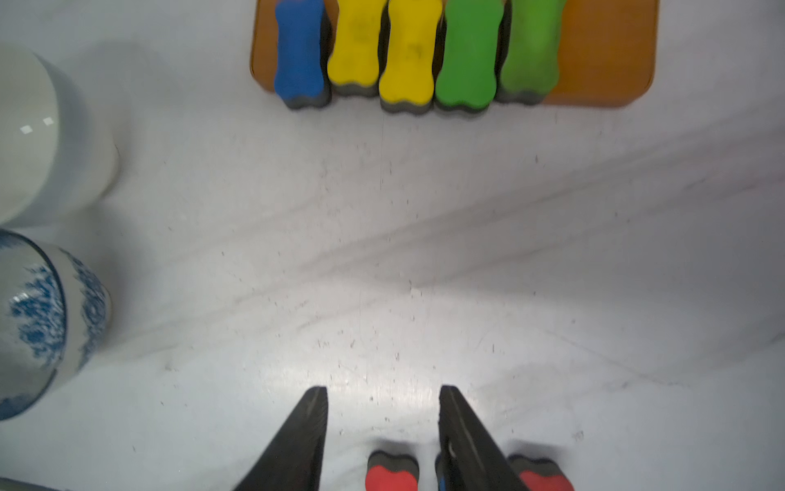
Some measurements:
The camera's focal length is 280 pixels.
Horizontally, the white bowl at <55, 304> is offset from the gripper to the left.
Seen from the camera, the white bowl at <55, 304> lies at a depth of 0.176 metres.
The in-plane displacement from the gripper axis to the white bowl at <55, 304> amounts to 0.210 metres to the left and 0.022 metres down.
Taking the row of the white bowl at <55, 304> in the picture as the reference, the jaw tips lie below it.
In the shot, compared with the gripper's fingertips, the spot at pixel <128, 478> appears lower.
